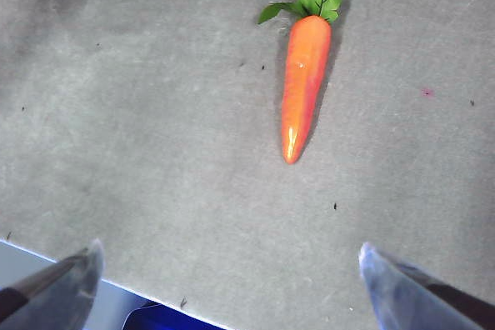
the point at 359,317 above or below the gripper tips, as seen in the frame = below
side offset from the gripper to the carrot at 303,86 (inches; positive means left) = -2.5
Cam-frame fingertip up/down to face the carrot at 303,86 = up
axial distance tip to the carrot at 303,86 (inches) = 9.2
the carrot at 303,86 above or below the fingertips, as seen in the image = above
